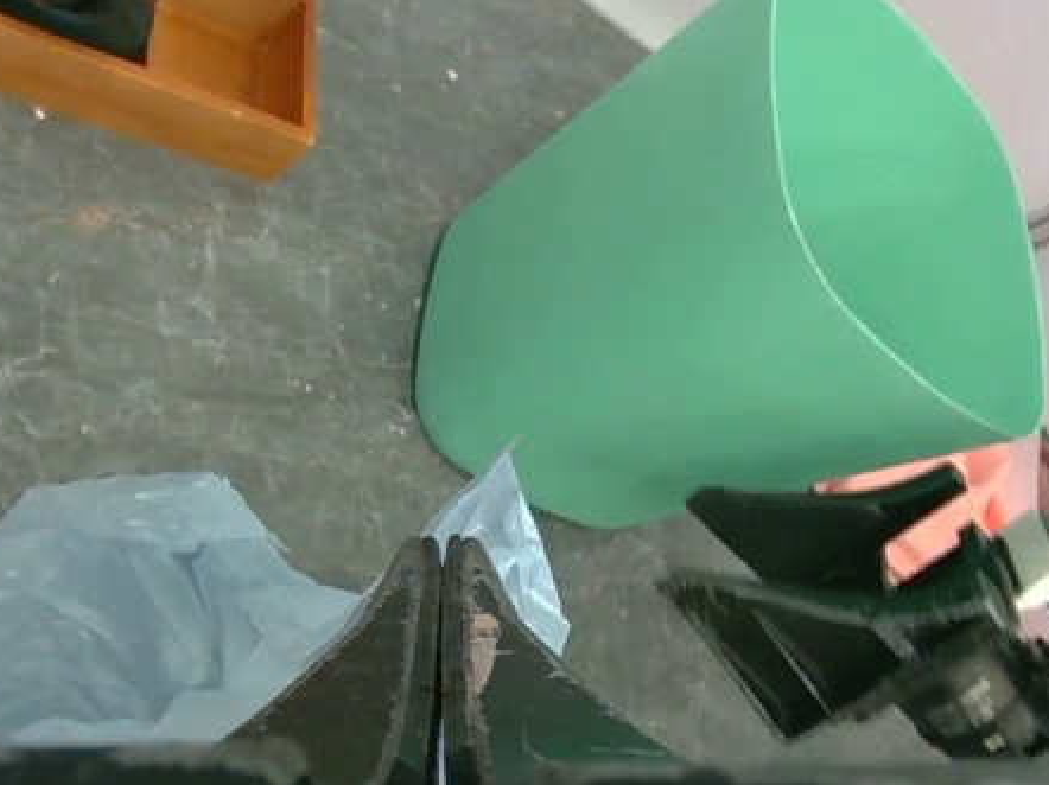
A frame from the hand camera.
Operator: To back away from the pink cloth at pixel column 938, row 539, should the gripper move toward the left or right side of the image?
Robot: Left.
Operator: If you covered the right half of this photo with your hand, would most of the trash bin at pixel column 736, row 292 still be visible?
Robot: No.
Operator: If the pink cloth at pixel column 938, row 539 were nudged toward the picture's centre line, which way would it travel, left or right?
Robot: Left.
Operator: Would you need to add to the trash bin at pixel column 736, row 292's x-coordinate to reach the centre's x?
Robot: No.
